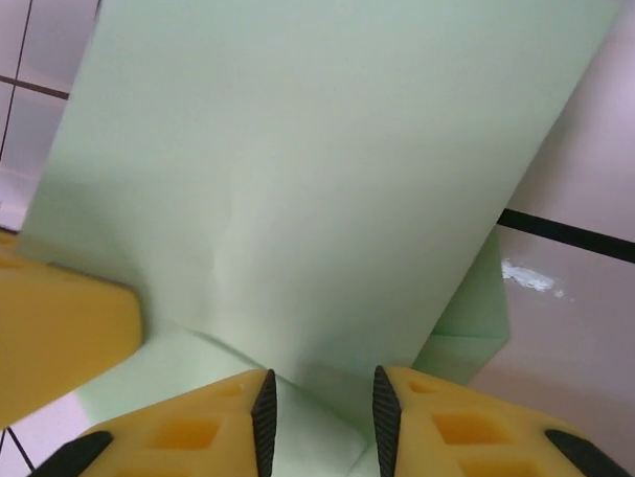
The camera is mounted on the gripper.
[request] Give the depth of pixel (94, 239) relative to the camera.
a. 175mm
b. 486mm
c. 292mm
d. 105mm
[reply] d. 105mm
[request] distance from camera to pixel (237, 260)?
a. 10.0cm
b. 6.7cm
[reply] a. 10.0cm
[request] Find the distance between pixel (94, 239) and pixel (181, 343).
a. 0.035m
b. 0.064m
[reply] a. 0.035m
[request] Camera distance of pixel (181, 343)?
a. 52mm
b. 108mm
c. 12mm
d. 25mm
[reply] b. 108mm
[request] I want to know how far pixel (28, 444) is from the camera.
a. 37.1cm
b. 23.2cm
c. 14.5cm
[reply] b. 23.2cm
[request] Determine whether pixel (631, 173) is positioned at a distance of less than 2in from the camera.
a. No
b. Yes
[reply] a. No
